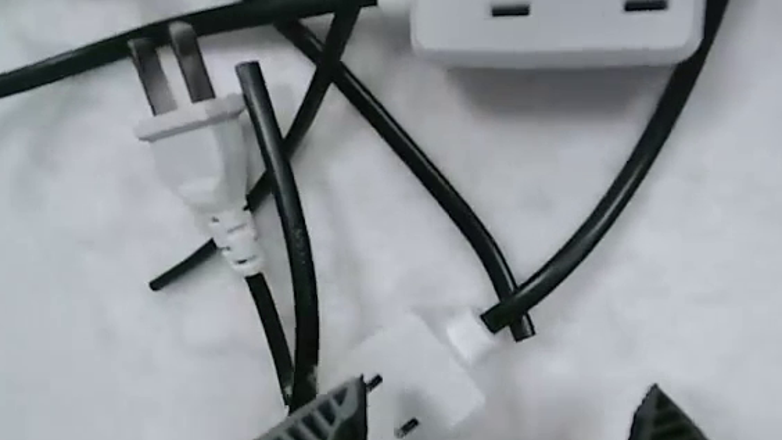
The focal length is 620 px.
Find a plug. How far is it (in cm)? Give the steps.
Pixel: (197, 138)
Edge pixels: (154, 156), (244, 145)
Apparent size = √((244 - 154)² + (156 - 145)²) = 91 px
True size ≈ 1.9 cm
Distance = focal length × true size / apparent size = 620 × 1.9 / 91 = 12.9 cm
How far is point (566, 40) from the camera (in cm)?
11.1
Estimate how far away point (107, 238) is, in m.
0.17
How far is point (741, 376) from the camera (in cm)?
13.8
